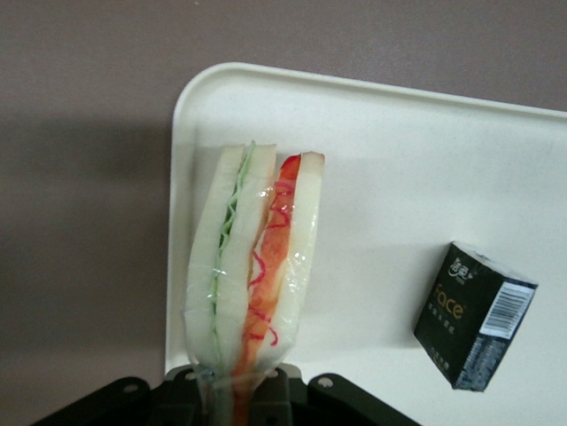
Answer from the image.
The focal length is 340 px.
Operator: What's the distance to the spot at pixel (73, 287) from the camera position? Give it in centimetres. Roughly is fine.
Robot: Measured from the camera, the spot at pixel (73, 287) is 21 centimetres away.
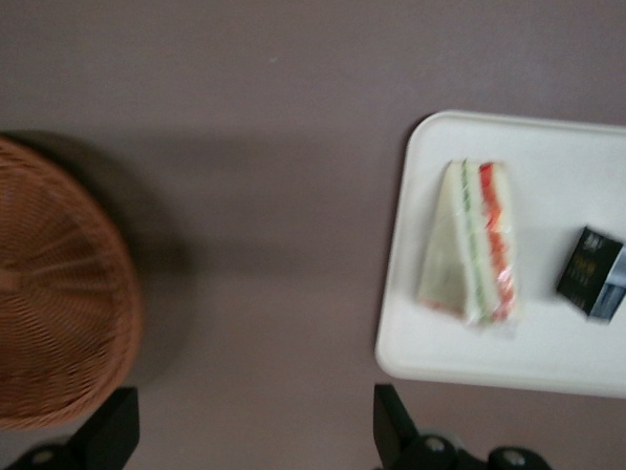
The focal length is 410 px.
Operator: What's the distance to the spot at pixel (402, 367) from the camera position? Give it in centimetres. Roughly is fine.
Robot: Measured from the camera, the spot at pixel (402, 367) is 43 centimetres away.
